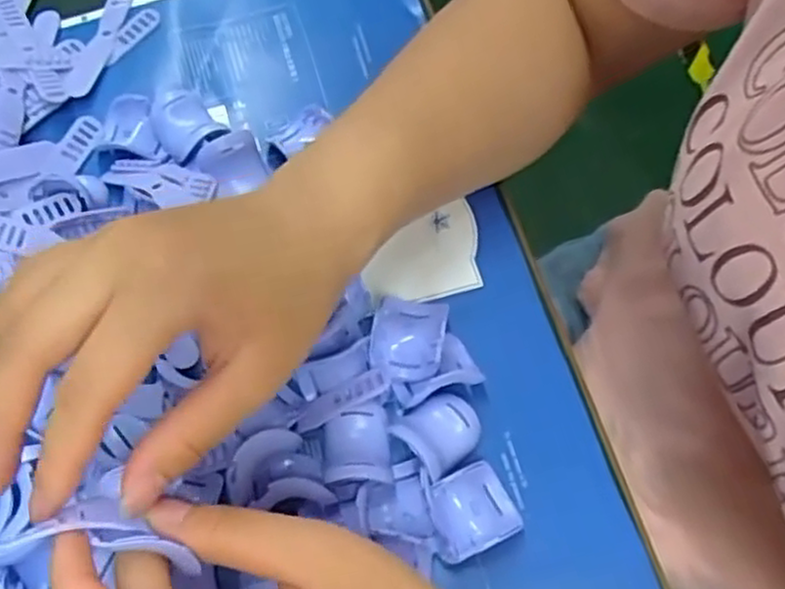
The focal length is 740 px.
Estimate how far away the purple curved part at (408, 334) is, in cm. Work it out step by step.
Edge pixels: (396, 298), (396, 383)
True size ≈ 3.8 cm
Size in the image = 383 - 298 = 85 px
Depth = focal length * true size / size in the image = 740 * 3.8 / 85 = 33.1 cm
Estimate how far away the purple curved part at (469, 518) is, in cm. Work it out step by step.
Edge pixels: (436, 548), (515, 504)
True size ≈ 3.7 cm
Size in the image = sqrt((515 - 436)^2 + (548 - 504)^2) = 90 px
Depth = focal length * true size / size in the image = 740 * 3.7 / 90 = 30.4 cm
